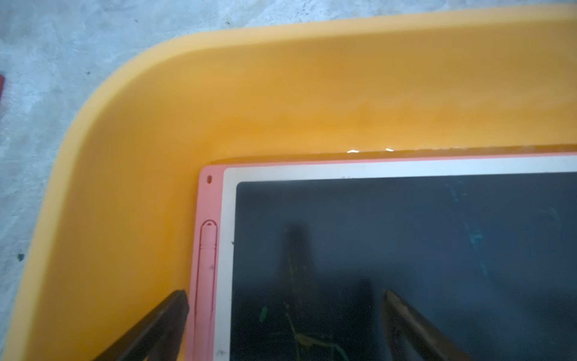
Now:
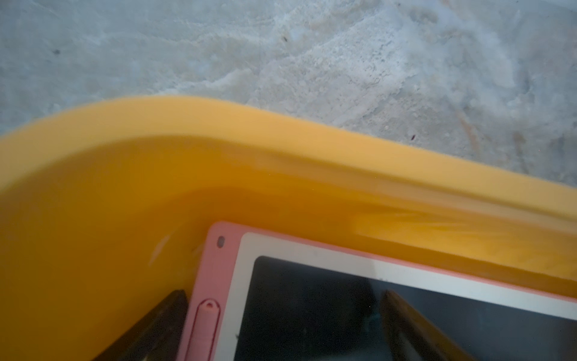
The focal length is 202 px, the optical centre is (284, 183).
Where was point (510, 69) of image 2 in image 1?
out of view
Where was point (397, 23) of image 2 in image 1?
out of view
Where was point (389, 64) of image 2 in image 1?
[313, 15]
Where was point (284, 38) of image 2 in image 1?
[227, 22]
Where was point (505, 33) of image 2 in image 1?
out of view
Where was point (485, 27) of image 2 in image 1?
out of view
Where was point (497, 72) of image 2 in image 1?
out of view
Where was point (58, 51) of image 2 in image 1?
[89, 72]
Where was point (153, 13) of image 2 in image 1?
[140, 34]
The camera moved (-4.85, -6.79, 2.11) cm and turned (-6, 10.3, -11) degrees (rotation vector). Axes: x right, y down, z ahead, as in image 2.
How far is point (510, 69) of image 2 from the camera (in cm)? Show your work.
Same point in image 1: out of view, so can't triangulate
Depth ≈ 15.1 cm
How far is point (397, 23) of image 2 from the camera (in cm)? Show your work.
Same point in image 1: out of view, so can't triangulate
Depth ≈ 13.8 cm
